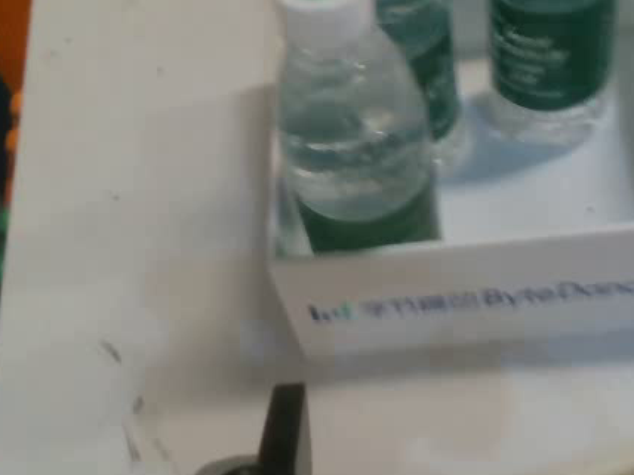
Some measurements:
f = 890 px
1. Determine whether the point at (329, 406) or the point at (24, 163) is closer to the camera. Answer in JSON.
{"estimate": "point at (329, 406)"}
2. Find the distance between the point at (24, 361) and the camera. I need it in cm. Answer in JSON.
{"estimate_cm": 45}
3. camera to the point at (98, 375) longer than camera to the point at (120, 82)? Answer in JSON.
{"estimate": false}
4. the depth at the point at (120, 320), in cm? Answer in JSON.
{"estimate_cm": 46}
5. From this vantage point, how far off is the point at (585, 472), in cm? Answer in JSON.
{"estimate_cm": 36}
